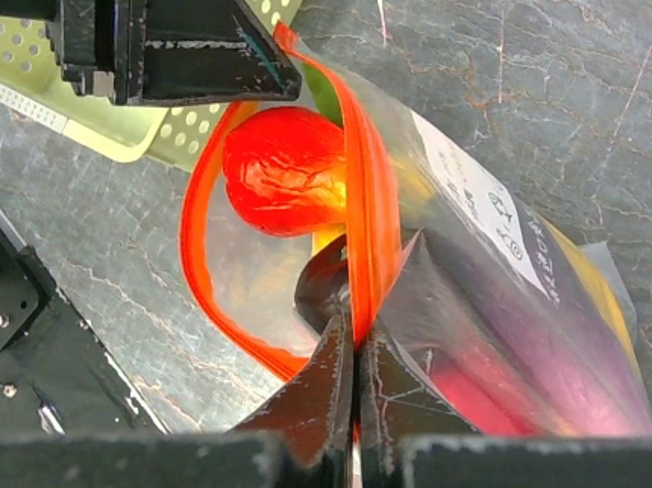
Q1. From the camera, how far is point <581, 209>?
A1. About 33.3 cm.

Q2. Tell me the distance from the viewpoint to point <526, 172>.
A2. About 34.8 cm.

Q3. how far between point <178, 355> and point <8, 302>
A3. About 15.2 cm.

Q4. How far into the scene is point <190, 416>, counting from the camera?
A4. About 39.9 cm.

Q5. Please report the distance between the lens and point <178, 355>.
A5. About 41.1 cm.

